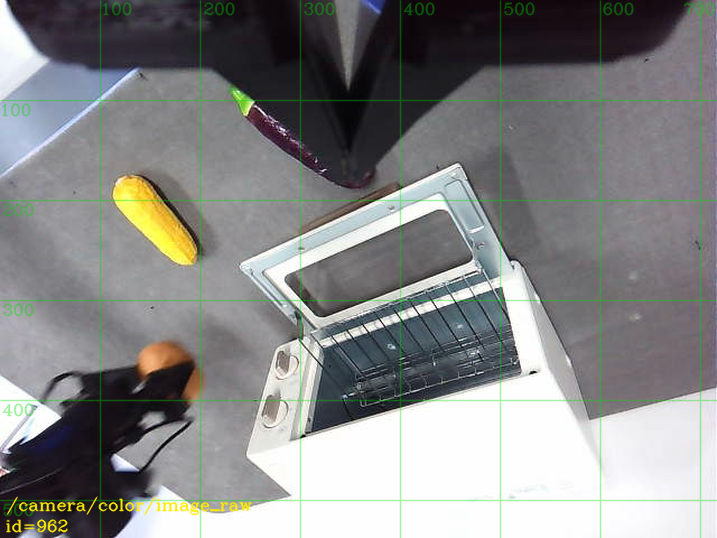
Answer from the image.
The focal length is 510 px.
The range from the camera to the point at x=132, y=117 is 22.2 in.
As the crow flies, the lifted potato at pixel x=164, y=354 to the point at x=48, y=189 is 9.9 in.
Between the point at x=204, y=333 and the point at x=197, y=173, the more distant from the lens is the point at x=204, y=333.
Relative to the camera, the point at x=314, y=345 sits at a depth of 27.3 in.
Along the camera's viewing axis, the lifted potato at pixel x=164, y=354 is 24.2 in out.
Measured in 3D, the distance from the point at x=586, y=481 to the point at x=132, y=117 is 25.0 in.
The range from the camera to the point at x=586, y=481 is 21.8 in.
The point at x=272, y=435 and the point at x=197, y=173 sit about 12.6 in from each other.
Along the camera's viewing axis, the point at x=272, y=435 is 23.4 in out.
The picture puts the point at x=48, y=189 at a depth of 24.9 in.
